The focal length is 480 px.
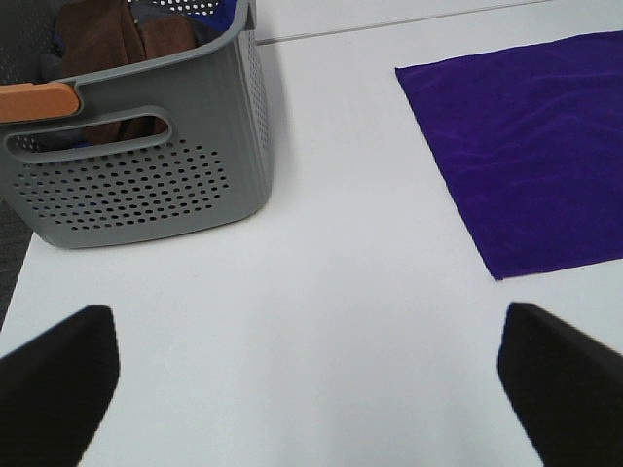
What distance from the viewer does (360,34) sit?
69.7cm

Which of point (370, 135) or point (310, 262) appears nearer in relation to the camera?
point (310, 262)

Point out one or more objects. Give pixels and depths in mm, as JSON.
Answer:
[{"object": "brown cloth", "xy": [117, 49], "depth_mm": 496}, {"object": "tan handle", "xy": [36, 100], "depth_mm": 318}]

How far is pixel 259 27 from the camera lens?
2.440 ft

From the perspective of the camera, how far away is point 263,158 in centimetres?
46.8

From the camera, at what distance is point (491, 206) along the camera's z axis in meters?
0.461

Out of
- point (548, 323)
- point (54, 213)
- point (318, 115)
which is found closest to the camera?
point (548, 323)

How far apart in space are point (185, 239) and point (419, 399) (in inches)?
10.34

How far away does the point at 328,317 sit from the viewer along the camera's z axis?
1.324 ft

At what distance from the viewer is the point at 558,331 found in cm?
10.1

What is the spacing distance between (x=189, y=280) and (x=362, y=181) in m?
0.201

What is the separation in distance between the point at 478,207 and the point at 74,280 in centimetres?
39.1

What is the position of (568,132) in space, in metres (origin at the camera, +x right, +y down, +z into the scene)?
(0.274, -0.084, 0.513)

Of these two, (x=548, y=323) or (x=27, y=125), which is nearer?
(x=548, y=323)

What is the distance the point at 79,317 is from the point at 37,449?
2.8 centimetres

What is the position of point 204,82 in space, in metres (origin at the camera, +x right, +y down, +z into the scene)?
(-0.076, -0.094, 0.348)

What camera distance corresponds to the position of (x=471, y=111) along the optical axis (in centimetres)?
55.8

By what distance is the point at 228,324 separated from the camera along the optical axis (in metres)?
0.410
